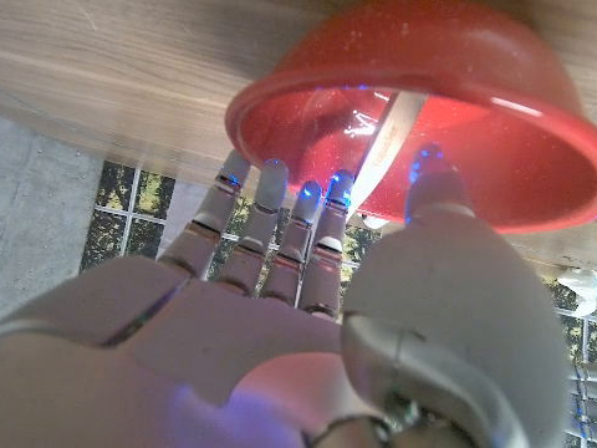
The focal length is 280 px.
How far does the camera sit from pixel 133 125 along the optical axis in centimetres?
38.7

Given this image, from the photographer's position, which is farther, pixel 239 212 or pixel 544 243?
pixel 239 212

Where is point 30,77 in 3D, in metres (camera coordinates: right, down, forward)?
(-0.283, -0.143, 0.323)

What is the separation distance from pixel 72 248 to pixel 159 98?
76.3cm

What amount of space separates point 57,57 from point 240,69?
0.596 ft

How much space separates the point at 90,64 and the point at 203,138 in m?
0.126

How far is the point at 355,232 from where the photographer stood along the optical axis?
0.721 m

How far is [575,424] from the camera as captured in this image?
0.922 feet

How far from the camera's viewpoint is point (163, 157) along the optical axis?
0.544 meters

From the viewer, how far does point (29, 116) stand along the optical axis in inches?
20.89

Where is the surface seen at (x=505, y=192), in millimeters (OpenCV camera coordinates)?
(115, -16, 146)

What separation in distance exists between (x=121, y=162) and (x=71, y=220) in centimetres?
20.2

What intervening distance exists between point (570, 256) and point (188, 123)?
56.4cm

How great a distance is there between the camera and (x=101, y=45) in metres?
0.208

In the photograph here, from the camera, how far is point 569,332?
24.44 inches

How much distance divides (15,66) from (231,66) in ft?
0.888

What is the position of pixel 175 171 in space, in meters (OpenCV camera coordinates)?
(-0.280, -0.112, 0.672)

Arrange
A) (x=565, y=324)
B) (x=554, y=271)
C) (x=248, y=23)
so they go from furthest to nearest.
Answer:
1. (x=565, y=324)
2. (x=554, y=271)
3. (x=248, y=23)

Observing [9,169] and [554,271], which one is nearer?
[554,271]

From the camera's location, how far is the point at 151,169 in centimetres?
77.5

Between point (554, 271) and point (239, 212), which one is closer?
point (554, 271)

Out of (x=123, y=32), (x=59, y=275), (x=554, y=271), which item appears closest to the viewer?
(x=123, y=32)

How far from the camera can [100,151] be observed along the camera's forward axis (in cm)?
69.2
